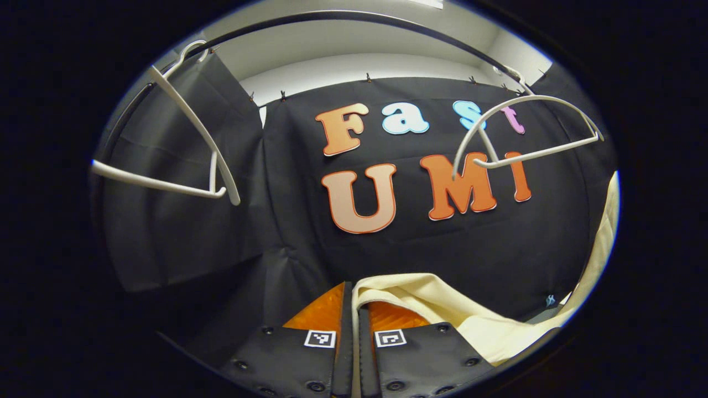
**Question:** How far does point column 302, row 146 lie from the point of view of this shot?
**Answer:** ~87.5 cm

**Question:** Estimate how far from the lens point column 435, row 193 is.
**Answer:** ~68.1 cm

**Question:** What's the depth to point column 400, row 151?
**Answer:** ~73.7 cm

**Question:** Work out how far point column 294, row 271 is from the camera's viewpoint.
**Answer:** ~77.4 cm

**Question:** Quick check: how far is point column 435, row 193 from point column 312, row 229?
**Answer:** ~59.4 cm

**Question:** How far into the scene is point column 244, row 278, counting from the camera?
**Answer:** ~58.4 cm

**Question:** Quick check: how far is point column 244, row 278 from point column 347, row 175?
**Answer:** ~70.4 cm

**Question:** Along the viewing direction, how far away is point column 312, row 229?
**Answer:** ~84.1 cm

